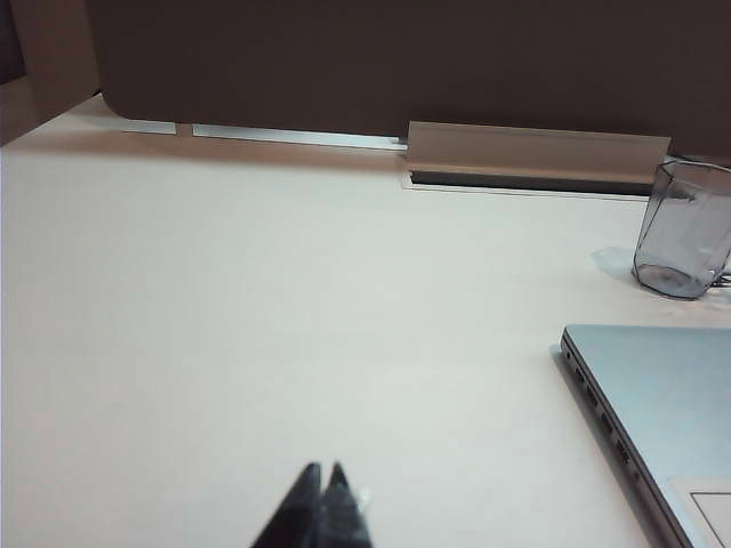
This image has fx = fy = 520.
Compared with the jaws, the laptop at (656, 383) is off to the right.
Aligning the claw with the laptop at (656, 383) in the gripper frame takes 0.182 metres right and 0.136 metres down.
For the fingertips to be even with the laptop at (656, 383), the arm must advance 0.188 metres.
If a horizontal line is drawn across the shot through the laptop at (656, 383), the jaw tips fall below it.
